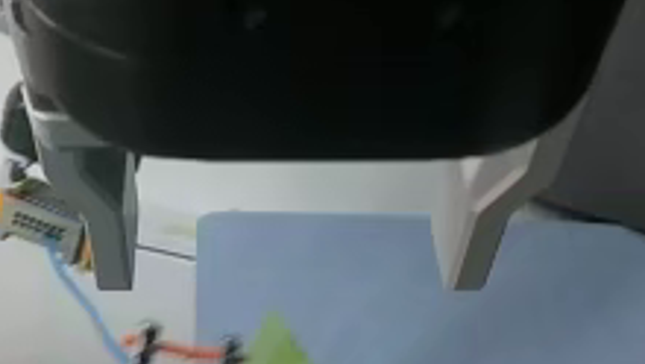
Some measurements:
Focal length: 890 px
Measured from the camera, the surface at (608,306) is 43 in away.
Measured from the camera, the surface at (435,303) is 42 in away.
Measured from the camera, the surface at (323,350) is 38 in away.
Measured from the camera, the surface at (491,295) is 43 in away.
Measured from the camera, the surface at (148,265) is 44 in away.
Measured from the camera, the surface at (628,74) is 49 in away.
